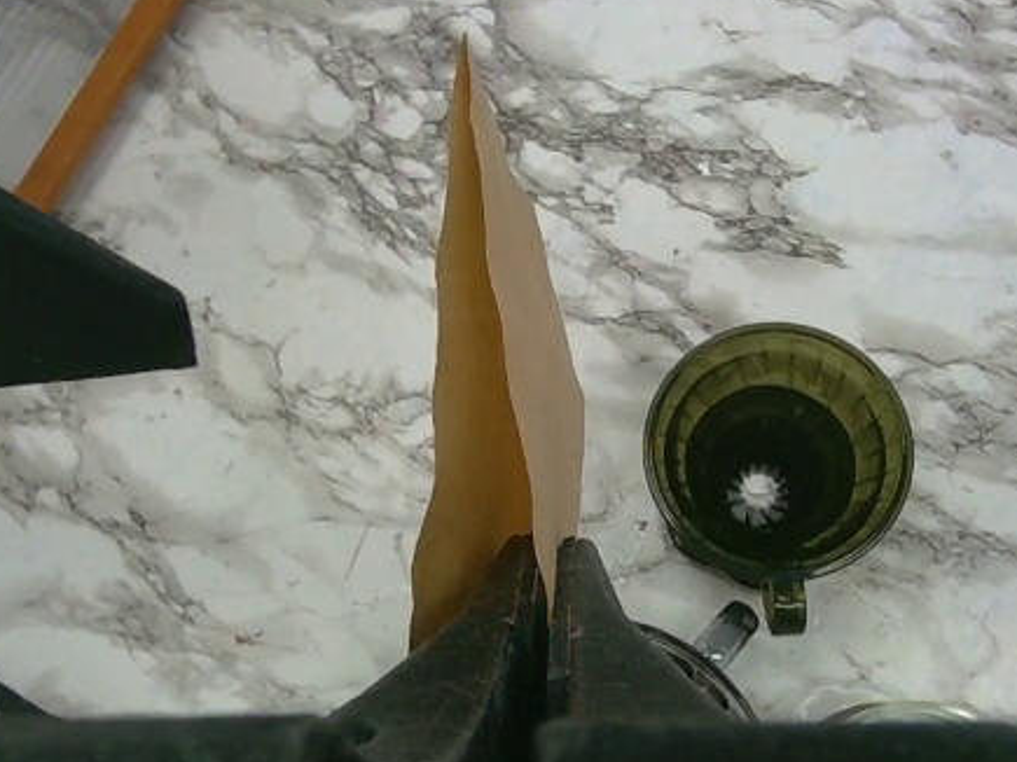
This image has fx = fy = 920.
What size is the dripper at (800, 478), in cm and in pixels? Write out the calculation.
Physical size ≈ 10.6 cm
Edges: (673, 367), (876, 544)
Apparent size = √((876 - 673)² + (544 - 367)²) = 269 px
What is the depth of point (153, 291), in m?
0.144
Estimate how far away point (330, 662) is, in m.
0.441
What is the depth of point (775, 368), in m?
0.393
